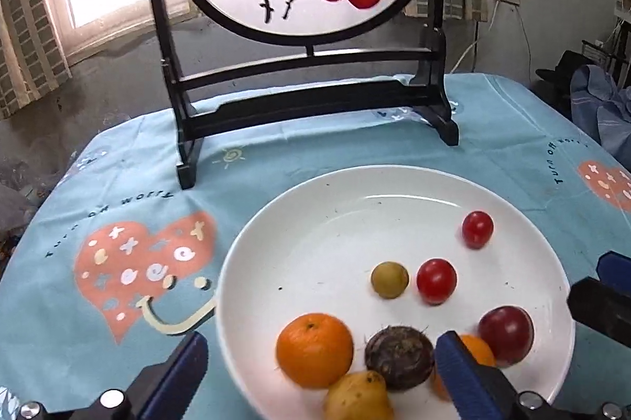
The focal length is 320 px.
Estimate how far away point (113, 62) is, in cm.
74.4
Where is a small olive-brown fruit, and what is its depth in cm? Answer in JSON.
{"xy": [389, 280], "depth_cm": 21.8}
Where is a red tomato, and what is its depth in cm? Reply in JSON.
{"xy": [435, 280], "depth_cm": 20.9}
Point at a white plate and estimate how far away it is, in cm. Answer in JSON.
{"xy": [320, 239], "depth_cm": 27.1}
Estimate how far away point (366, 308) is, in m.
0.227
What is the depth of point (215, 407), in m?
0.181
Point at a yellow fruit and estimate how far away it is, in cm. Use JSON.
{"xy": [359, 403], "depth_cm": 14.7}
